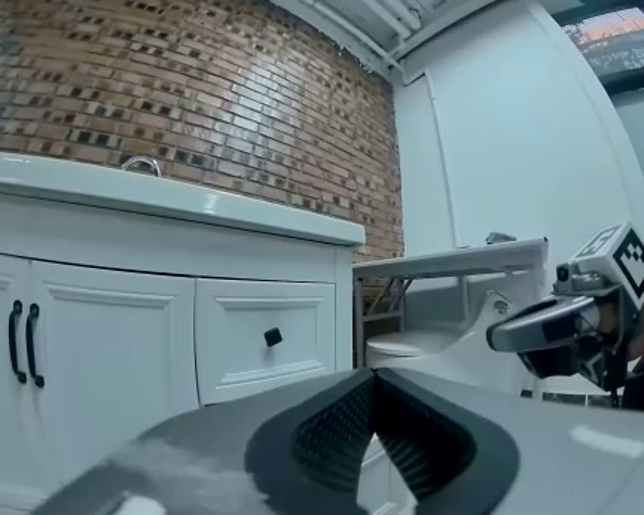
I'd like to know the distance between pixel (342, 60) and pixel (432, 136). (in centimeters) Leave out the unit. 81.2
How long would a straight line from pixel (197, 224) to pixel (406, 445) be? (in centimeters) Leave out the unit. 42.2
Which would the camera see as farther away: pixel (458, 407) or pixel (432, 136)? pixel (432, 136)
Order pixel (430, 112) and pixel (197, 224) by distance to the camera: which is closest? pixel (197, 224)
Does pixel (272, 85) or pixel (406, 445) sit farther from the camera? pixel (272, 85)
